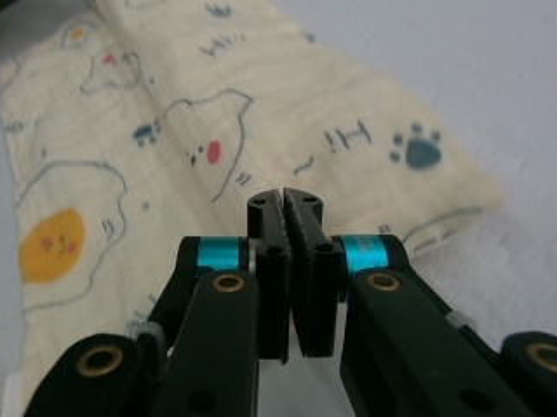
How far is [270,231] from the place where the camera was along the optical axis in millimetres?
85

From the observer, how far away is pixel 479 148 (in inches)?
5.43

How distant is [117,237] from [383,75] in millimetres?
132

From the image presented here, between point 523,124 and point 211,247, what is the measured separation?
11.9 centimetres

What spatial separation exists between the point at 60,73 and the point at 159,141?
0.12 m

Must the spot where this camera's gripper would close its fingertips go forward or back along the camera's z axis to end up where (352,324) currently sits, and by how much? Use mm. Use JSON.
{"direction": "back", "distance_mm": 41}

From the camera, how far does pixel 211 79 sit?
0.18m

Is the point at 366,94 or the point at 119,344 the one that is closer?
the point at 119,344

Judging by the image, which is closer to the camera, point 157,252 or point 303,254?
point 303,254

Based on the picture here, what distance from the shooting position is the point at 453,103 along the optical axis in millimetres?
150

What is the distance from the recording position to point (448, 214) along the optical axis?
127 mm

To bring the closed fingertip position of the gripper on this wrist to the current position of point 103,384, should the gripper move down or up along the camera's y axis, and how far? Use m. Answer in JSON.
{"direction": "down", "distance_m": 0.017}

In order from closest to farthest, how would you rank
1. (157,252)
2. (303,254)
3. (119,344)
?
(119,344)
(303,254)
(157,252)

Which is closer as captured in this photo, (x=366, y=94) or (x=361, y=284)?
(x=361, y=284)

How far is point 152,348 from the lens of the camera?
63mm

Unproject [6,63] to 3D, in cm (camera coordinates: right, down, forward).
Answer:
(-21.3, -11.4, 27.4)

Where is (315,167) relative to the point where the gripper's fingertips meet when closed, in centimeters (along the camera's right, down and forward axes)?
(1.5, -2.1, 2.3)

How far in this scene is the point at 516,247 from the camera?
0.12 meters

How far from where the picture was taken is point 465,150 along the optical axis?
0.14 meters

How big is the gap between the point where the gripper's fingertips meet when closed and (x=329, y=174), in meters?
0.03

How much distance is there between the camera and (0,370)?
5.33 inches

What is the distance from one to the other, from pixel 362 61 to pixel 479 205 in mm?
85

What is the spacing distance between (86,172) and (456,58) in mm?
176

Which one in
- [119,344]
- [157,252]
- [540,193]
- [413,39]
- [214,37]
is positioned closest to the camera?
[119,344]

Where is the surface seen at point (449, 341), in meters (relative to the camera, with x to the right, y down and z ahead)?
(0.024, 0.019, 0.057)

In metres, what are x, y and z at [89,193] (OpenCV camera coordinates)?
(-0.091, -0.007, 0.174)
